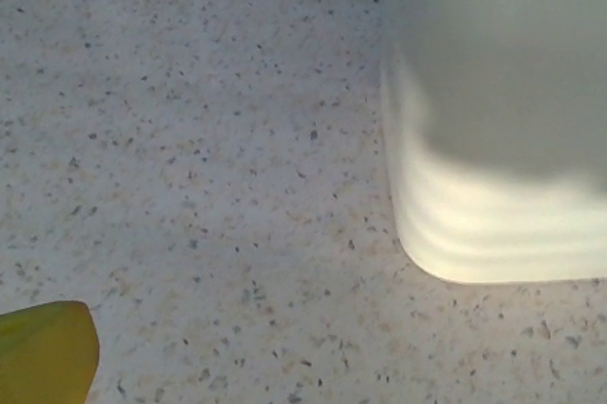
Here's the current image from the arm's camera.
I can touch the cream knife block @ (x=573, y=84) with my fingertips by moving 5 cm to the right, 3 cm up and 4 cm forward.
